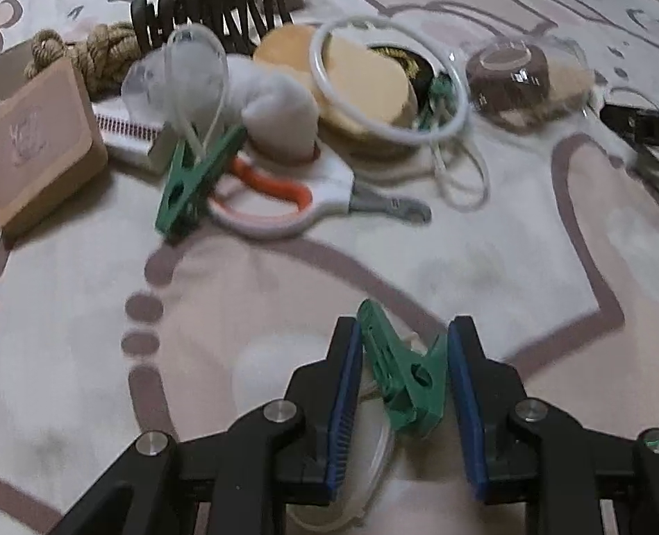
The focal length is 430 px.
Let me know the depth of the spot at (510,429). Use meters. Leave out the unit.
0.07
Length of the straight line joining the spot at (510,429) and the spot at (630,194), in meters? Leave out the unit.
0.19
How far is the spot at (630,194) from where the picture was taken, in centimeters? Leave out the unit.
19
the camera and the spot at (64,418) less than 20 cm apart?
yes
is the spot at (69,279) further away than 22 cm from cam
no
